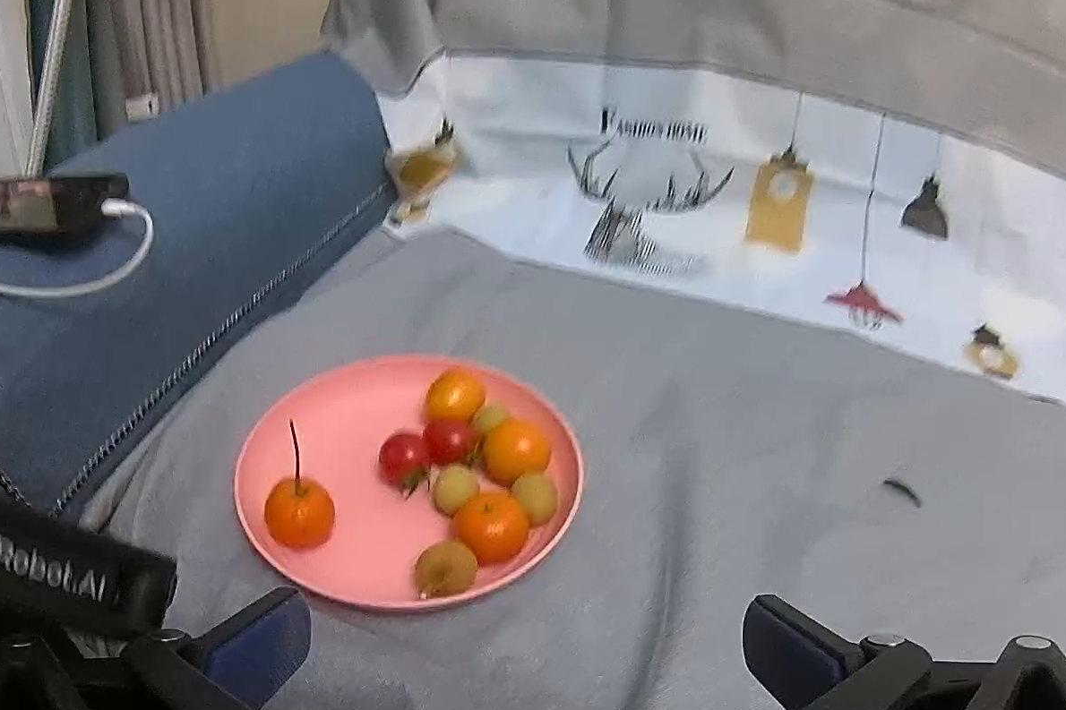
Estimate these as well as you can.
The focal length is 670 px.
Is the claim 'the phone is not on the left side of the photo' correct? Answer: No.
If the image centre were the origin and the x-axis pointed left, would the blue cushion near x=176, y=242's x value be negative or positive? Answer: Positive.
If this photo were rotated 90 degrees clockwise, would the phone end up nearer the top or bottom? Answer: Top.
